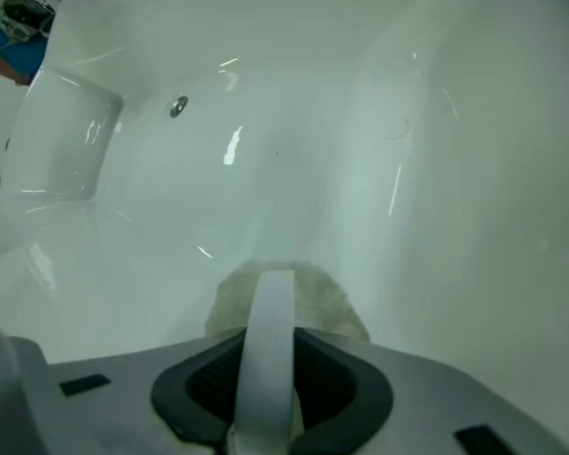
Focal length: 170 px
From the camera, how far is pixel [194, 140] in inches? 13.8
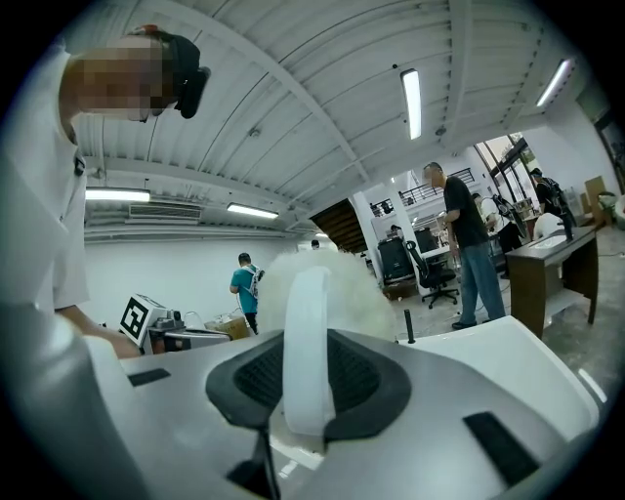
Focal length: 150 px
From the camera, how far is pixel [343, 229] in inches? 182.2
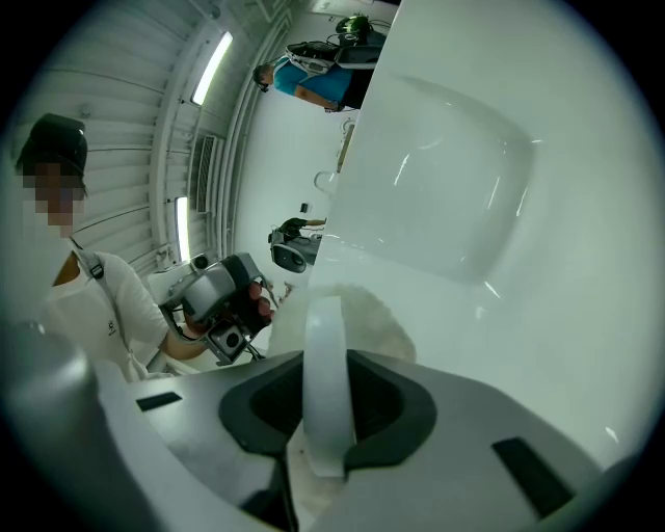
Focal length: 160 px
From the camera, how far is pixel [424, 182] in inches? 14.3
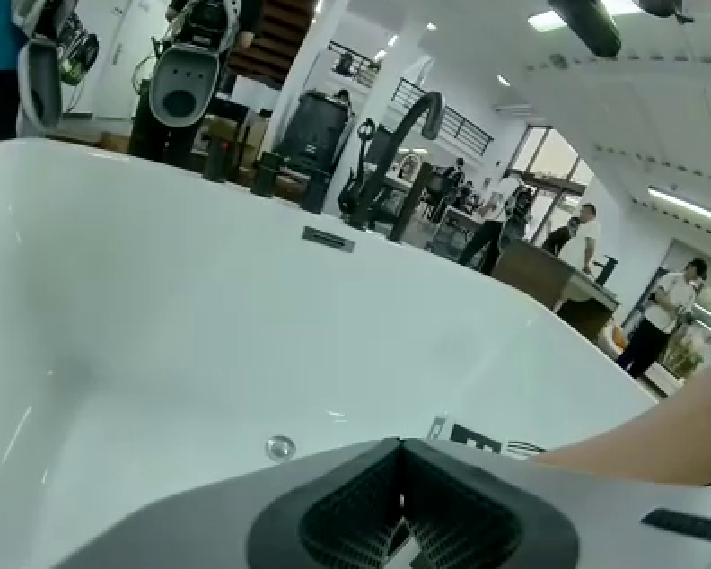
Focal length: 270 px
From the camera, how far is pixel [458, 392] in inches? 30.4
